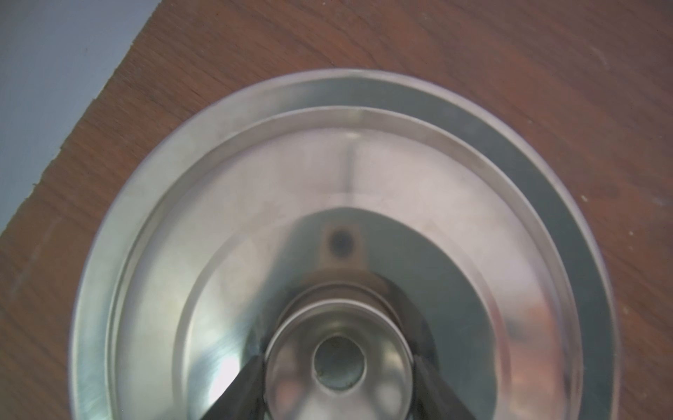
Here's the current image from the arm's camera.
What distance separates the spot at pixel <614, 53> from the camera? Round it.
14 cm
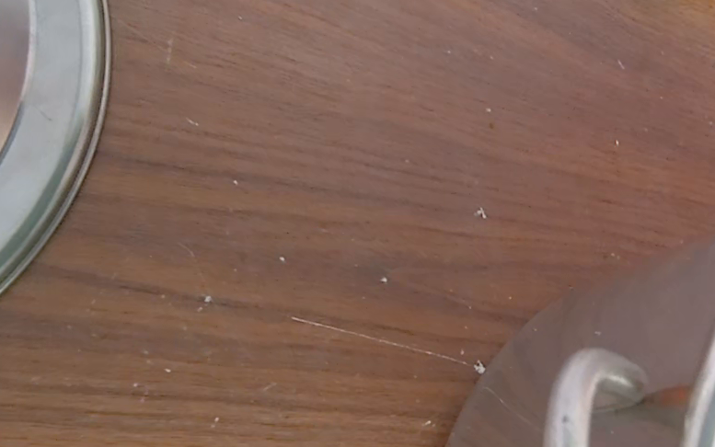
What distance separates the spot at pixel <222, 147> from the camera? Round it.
28 cm
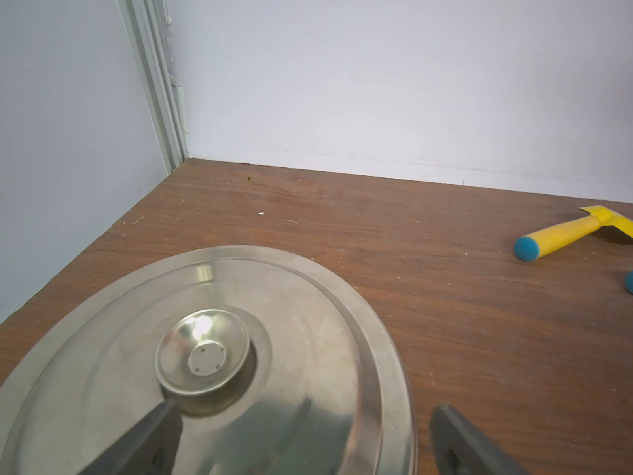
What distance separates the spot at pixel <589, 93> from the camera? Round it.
41 cm
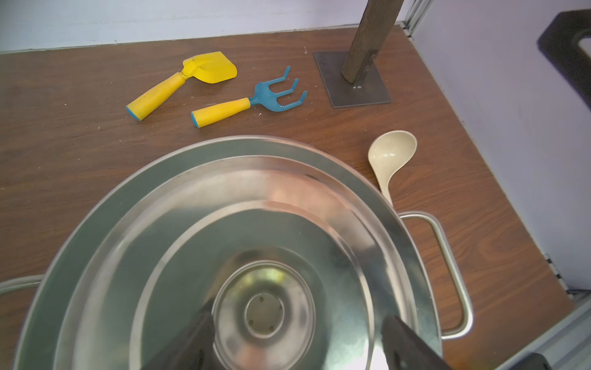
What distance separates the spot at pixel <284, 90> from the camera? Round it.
40 cm
